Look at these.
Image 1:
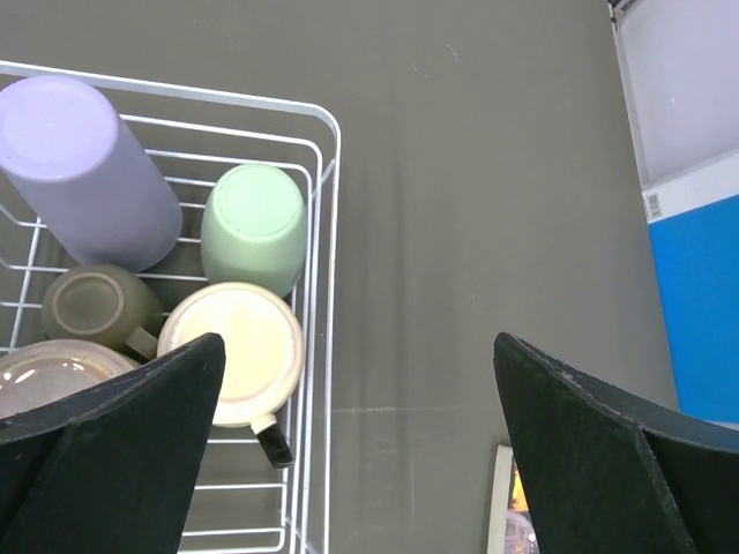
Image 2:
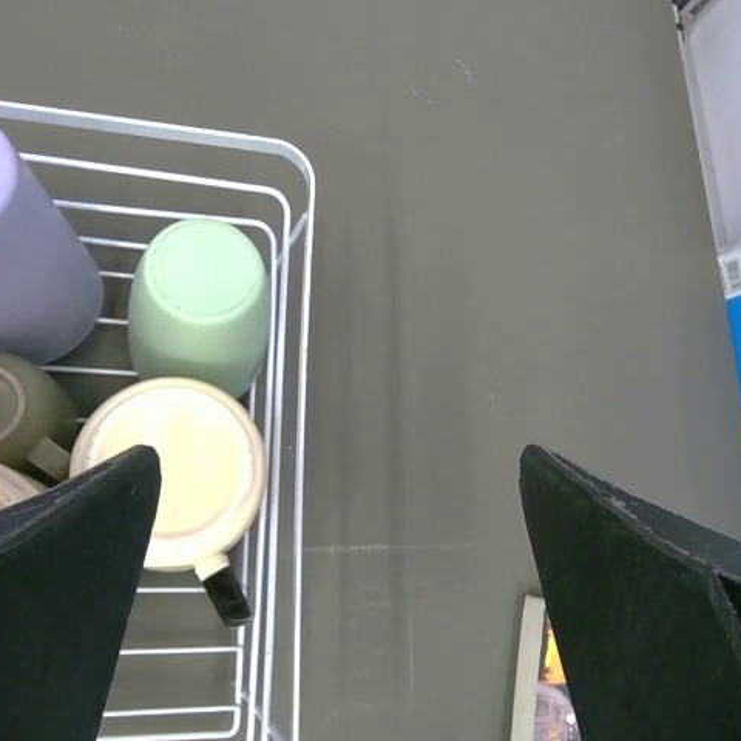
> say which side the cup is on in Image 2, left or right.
left
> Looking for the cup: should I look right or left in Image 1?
left
